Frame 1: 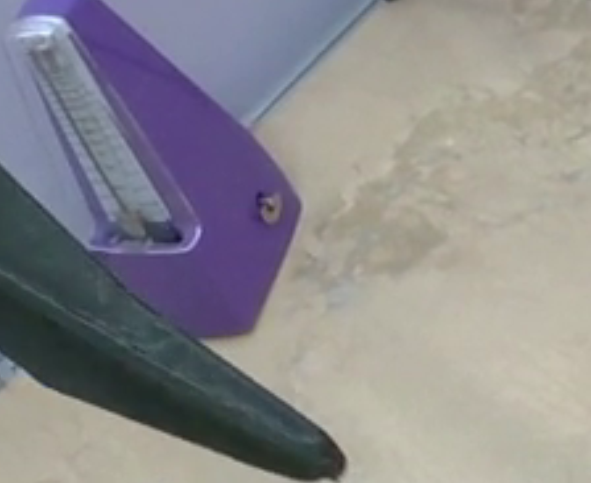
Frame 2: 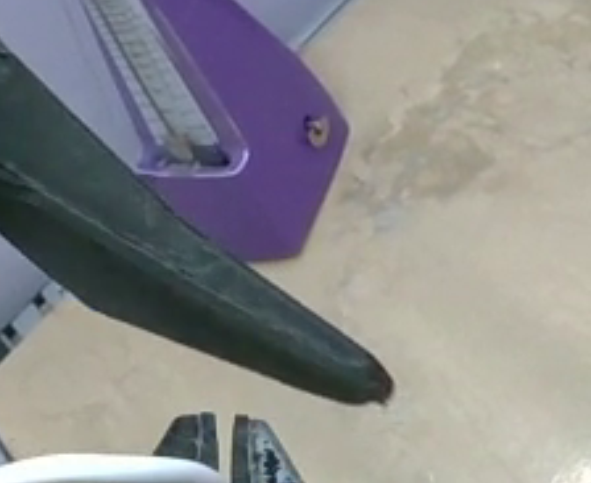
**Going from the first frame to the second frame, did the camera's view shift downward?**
Yes.

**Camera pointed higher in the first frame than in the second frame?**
Yes.

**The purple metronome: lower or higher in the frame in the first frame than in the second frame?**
Lower.

